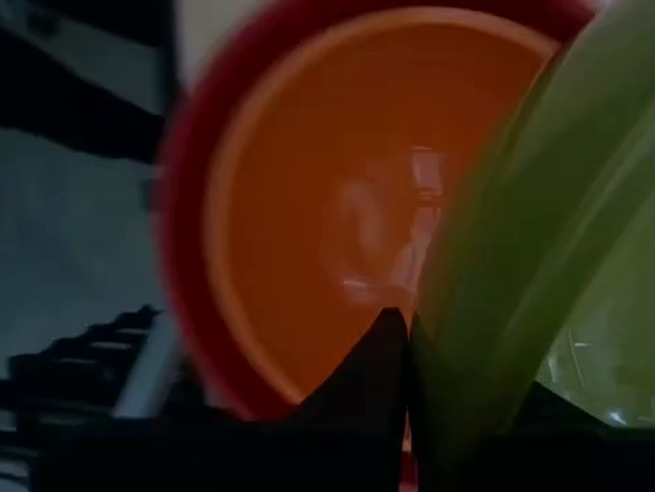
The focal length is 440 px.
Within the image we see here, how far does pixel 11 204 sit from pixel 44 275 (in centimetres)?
19.6

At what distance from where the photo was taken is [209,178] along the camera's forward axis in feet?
0.76

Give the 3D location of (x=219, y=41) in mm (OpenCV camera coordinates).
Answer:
(-77, -147, 328)

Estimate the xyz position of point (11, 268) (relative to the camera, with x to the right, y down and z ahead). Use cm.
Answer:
(-81.3, 5.8, 121.9)

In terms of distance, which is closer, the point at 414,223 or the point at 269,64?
the point at 269,64

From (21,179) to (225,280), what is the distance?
1180mm

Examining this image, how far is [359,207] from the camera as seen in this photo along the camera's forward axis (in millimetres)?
255

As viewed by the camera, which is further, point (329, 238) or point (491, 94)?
point (329, 238)

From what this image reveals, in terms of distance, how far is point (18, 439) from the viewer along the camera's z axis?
383 millimetres

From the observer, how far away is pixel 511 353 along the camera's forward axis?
2.46 inches

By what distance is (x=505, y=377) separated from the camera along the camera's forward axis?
65 mm

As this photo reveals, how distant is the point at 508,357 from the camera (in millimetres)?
63

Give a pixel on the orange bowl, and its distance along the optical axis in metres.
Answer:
(326, 205), 0.256 metres

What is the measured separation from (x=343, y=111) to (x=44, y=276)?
120.7cm

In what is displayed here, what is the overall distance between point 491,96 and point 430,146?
0.137ft

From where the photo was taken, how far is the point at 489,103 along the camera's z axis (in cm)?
21.7

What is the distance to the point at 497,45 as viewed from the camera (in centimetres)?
19.2

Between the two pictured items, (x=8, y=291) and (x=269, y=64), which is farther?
(x=8, y=291)
